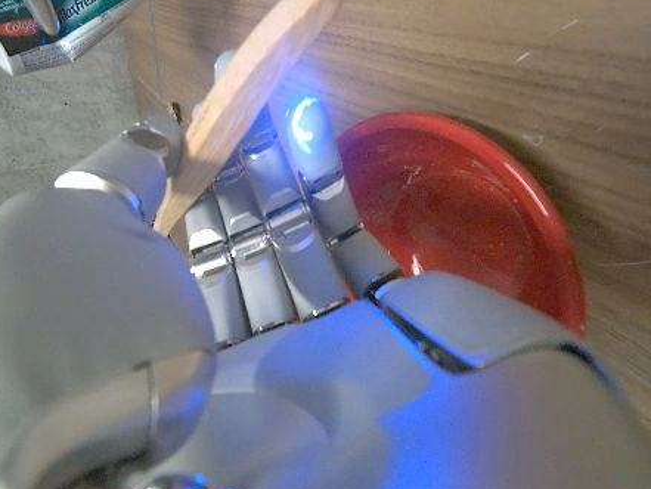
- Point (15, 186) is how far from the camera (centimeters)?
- 65.8 centimeters.
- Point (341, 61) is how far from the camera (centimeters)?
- 25.0 centimeters.
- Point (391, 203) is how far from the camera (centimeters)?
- 24.2 centimeters.
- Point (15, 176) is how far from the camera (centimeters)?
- 65.1 centimeters.
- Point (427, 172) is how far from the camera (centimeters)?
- 22.0 centimeters.
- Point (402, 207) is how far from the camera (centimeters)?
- 24.0 centimeters.
